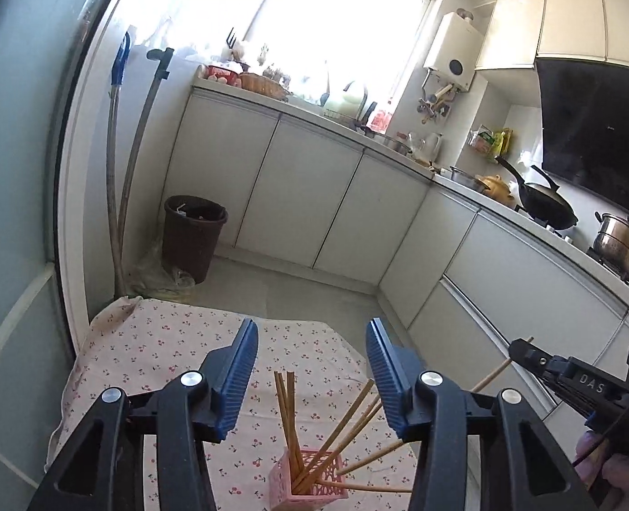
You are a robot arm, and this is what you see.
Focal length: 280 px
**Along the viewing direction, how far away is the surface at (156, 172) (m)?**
0.94 m

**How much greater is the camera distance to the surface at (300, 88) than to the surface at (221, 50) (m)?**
0.44 m

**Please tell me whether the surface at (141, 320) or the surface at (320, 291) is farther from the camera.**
the surface at (320, 291)

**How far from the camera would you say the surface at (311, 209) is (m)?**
1.27 m

